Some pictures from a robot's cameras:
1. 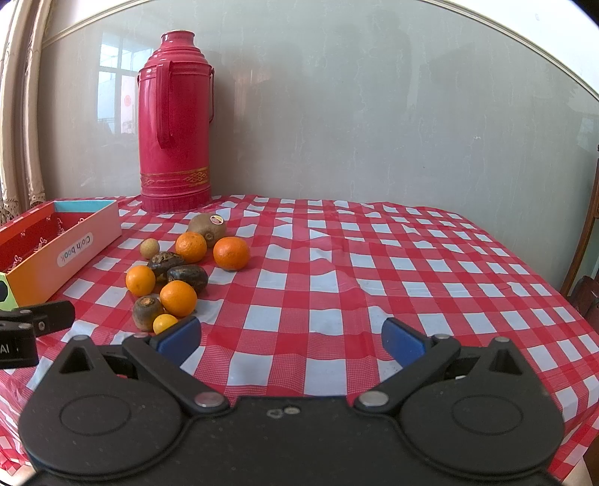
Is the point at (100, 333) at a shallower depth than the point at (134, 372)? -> No
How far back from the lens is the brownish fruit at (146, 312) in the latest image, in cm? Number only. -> 20.3
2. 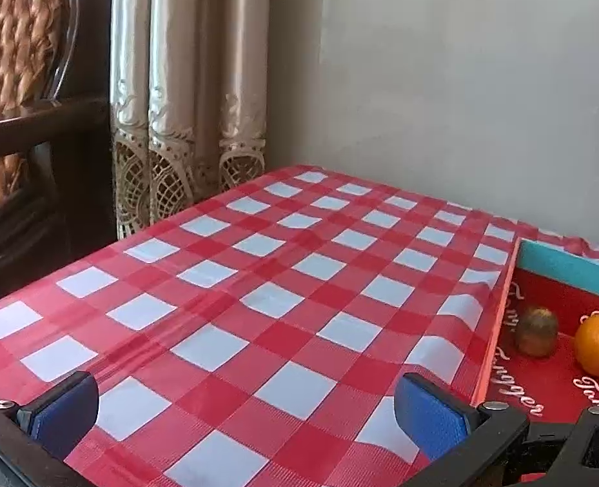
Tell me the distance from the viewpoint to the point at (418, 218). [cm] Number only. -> 46.6
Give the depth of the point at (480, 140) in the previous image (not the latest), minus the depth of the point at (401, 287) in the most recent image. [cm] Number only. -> 18.3
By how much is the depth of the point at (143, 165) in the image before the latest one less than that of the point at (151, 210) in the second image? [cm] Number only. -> 14.0
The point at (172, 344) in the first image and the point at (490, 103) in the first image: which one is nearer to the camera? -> point at (172, 344) in the first image
